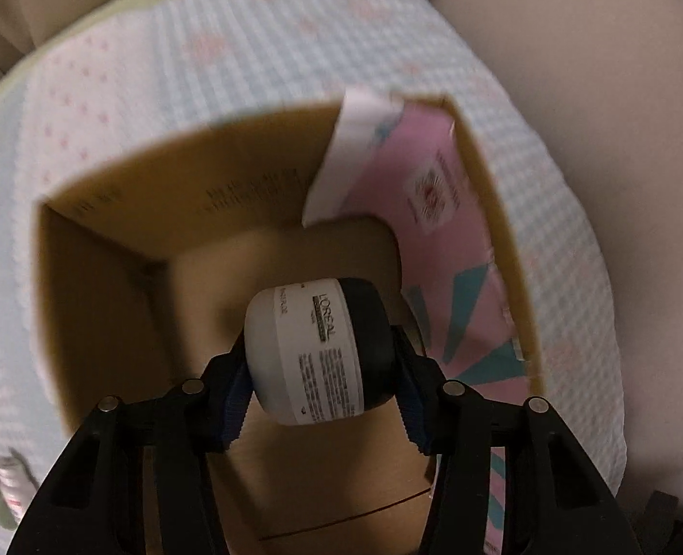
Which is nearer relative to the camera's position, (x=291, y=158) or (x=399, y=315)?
(x=291, y=158)

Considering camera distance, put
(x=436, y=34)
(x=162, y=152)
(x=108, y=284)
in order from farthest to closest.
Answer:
1. (x=436, y=34)
2. (x=108, y=284)
3. (x=162, y=152)

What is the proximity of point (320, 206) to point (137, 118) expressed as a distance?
7.25 inches

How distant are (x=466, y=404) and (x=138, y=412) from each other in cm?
9.1

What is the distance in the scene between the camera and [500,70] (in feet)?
1.258

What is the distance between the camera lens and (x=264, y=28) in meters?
0.212

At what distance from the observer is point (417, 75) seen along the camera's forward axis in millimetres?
238

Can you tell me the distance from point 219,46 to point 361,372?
0.967ft

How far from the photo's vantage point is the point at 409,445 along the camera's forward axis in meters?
0.181

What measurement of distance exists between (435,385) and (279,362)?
48mm

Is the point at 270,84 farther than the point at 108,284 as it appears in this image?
Yes

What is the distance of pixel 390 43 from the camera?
23.9 centimetres

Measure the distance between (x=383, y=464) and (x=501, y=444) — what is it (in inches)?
5.41

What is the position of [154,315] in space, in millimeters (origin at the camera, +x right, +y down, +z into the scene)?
(-120, 26, 165)

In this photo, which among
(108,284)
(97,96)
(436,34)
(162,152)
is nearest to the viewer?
(162,152)

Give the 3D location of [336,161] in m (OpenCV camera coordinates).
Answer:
(-0.002, -0.053, 0.130)

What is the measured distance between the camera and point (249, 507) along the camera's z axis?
15.6 centimetres

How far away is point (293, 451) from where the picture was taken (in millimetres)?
169

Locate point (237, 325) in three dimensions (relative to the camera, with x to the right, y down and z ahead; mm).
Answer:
(-63, 30, 174)

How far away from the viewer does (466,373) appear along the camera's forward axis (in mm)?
129

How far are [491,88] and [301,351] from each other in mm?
348

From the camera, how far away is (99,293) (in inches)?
4.33

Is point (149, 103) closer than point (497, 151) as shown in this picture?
Yes
